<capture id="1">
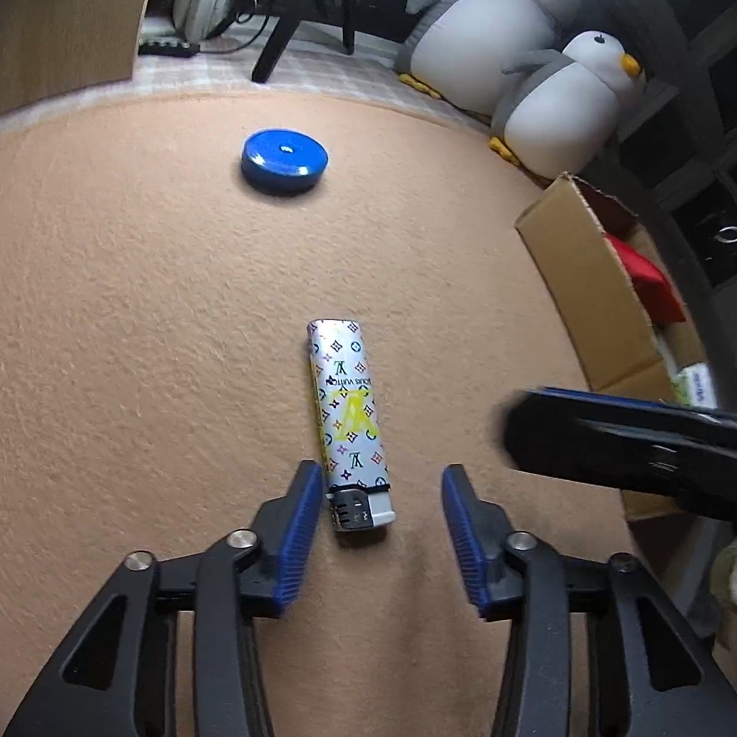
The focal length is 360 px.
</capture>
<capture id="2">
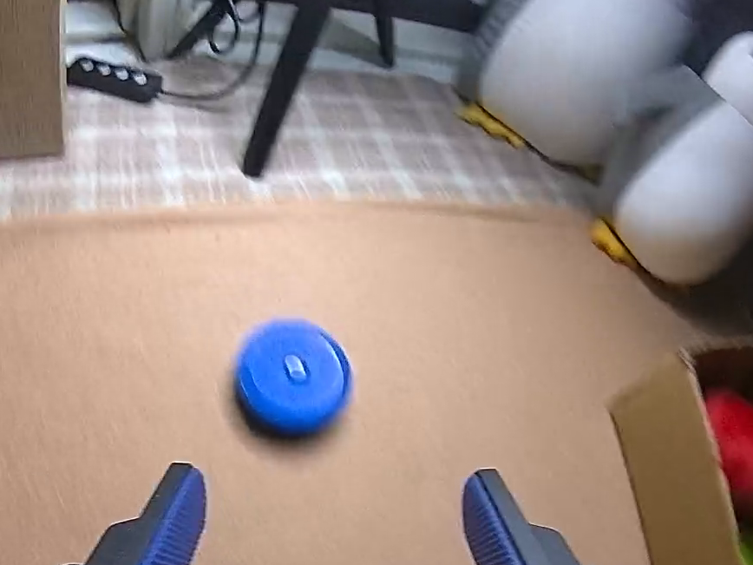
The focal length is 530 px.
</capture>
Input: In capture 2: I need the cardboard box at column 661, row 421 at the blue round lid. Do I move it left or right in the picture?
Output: left
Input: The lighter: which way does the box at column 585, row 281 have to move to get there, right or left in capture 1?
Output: left
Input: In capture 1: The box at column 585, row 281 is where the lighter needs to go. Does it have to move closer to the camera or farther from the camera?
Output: farther
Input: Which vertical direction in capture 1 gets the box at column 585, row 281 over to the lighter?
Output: down
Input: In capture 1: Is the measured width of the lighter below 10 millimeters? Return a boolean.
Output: false
